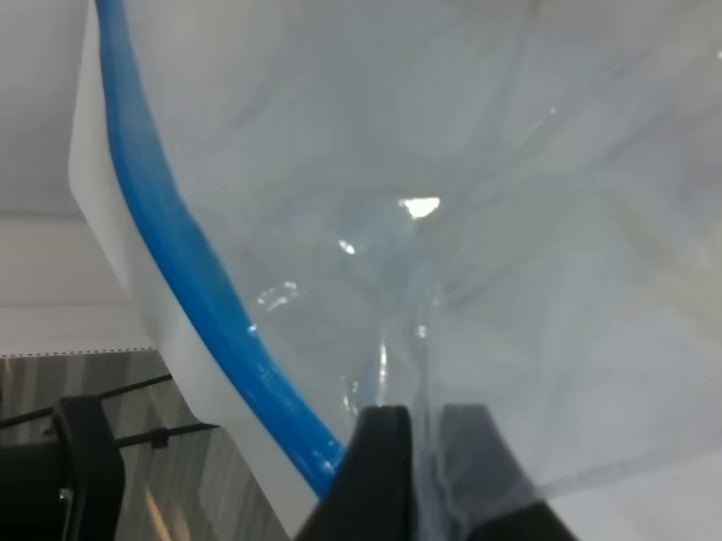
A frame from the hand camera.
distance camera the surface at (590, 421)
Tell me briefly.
Relative to the camera, the surface at (590, 421) sits at a depth of 11.3 inches.

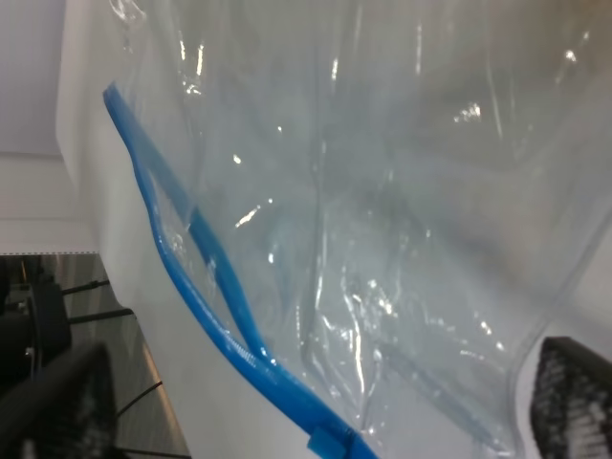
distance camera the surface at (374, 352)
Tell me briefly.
Relative to the camera, the surface at (374, 352) sits at a depth of 8.9 inches.

